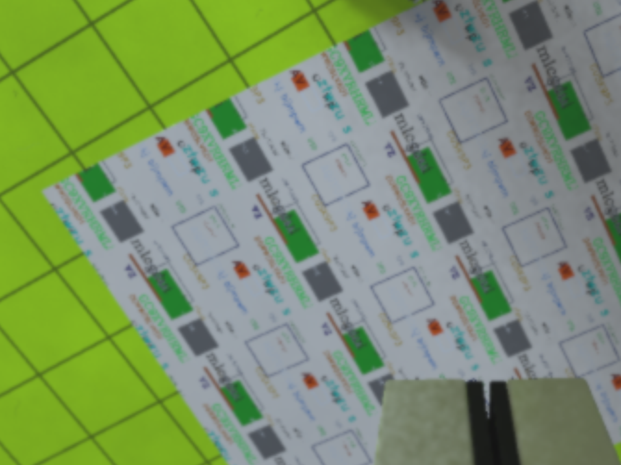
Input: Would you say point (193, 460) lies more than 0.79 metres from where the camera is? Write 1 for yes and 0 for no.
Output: 0
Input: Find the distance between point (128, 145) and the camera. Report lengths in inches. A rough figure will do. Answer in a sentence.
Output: The depth of point (128, 145) is 16 inches.
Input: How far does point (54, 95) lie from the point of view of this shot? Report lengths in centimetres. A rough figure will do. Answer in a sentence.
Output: Point (54, 95) appears at a camera distance of 40 centimetres.
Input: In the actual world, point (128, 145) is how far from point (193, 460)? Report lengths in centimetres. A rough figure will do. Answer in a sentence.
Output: The Euclidean distance from point (128, 145) to point (193, 460) measures 15 centimetres.
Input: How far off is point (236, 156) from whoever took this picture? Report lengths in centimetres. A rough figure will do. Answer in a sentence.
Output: Point (236, 156) sits 40 centimetres from the camera.
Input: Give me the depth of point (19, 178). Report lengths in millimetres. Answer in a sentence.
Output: In this image, the depth of point (19, 178) is roughly 412 millimetres.
